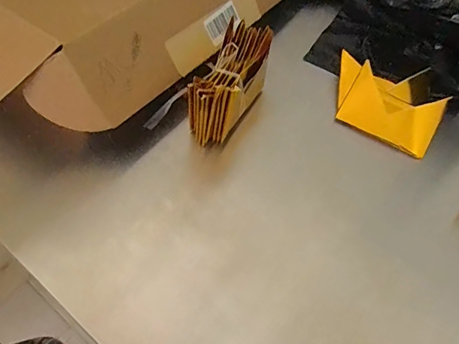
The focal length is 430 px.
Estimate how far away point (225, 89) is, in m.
0.411
